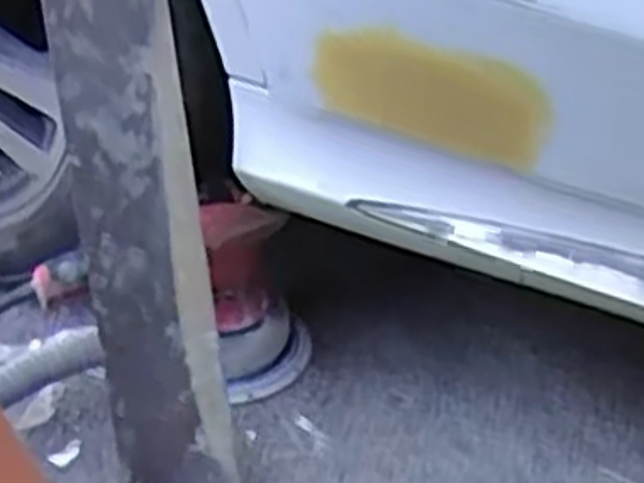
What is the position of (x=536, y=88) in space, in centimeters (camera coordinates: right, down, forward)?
(13.4, -9.5, 68.7)

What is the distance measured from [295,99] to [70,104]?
0.564 ft

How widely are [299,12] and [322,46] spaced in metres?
0.03

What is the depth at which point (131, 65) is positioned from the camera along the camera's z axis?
849mm

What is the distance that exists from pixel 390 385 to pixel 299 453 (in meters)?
0.11

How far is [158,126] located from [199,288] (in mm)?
135

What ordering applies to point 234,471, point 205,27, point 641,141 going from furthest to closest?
point 234,471, point 205,27, point 641,141

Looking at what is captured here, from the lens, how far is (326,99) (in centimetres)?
81.4

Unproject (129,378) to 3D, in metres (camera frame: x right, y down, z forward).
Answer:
(-0.153, 0.109, 0.909)

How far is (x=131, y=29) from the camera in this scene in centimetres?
84.7

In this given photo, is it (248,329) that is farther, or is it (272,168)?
(248,329)

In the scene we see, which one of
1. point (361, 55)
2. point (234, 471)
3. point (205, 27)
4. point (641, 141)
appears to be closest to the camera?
point (641, 141)

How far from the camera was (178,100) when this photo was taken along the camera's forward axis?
860 millimetres

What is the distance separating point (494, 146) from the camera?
29.76 inches

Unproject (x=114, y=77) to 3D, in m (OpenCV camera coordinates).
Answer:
(-0.158, -0.125, 0.855)

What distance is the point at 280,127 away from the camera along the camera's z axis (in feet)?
2.79

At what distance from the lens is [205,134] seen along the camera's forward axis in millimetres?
935

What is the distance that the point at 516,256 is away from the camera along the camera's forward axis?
2.632ft

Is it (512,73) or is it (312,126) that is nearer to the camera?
(512,73)

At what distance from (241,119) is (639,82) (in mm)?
341

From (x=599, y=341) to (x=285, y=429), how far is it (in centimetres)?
29.6

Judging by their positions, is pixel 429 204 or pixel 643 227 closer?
pixel 643 227

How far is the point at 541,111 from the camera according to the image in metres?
0.70
